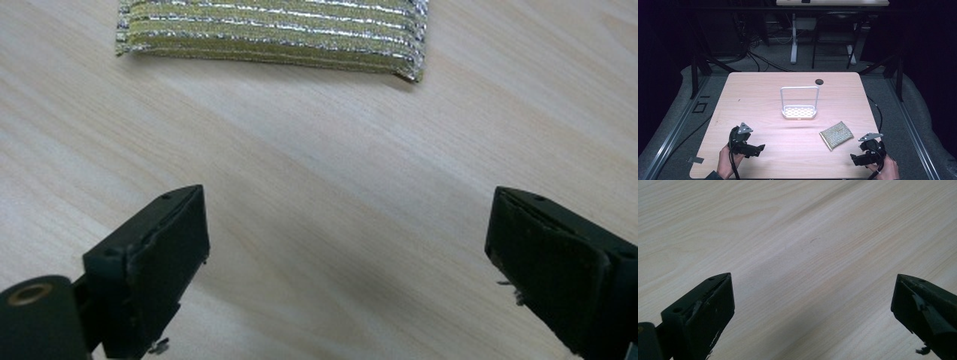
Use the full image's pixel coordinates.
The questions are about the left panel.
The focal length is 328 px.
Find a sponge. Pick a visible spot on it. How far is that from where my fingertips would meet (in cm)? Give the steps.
Where the fingertips would meet: pixel (344, 198), depth ≈ 11.2 cm
Sponge: pixel (271, 29), depth ≈ 13.4 cm
Ahead = object depth - fingertip depth = 13.4 - 11.2 = 2.2 cm
Right of the fingertips ≈ -2.8 cm
Down from the fingertips ≈ -6.9 cm
Straight-line distance = √(ahead² + right² + down²) = √(2.2² + (-2.8)² + (-6.9)²) = 7.8 cm
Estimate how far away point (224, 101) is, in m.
0.140
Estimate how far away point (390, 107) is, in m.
0.146
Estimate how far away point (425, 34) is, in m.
0.147
